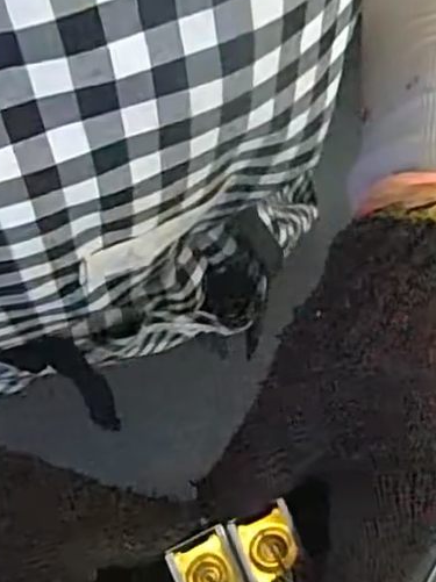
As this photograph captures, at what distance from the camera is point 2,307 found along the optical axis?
27.8cm

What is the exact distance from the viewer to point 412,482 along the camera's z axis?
9.60 inches

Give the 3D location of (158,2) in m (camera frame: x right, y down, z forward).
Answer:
(-0.014, -0.069, 0.199)

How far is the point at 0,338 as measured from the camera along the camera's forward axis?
1.028 ft

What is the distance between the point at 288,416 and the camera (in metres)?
0.270

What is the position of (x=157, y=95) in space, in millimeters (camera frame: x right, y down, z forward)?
(-16, -51, 214)

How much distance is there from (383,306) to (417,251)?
22mm

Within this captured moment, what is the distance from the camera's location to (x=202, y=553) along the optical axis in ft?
0.924

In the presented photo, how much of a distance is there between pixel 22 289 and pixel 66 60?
9.5 centimetres

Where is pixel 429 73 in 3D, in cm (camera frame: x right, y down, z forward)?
(8.4, -8.4, 31.0)

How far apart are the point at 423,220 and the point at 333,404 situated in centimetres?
7.2

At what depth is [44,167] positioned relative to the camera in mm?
213

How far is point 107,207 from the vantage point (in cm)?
24.1

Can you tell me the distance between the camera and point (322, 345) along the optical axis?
0.867 feet

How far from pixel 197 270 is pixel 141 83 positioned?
9.50 inches

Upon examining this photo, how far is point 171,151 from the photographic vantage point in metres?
0.233

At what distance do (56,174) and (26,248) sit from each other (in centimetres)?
3.2
